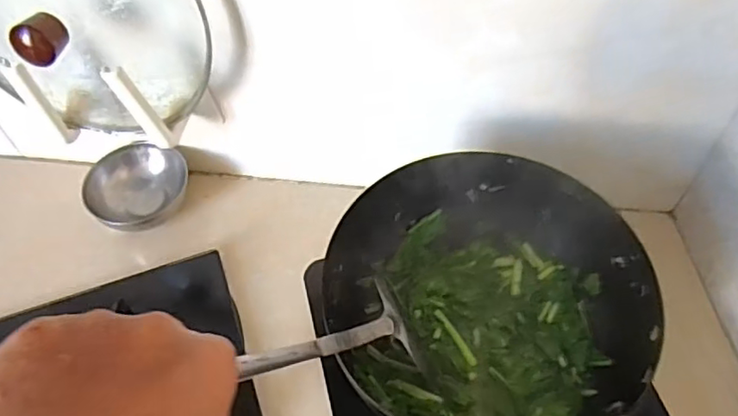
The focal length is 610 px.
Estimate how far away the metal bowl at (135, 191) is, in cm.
68.8
